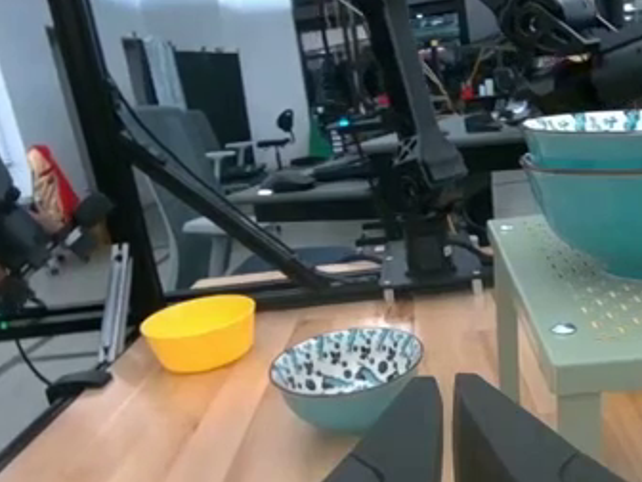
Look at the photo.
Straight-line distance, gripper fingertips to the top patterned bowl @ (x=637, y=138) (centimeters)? 16.4 cm
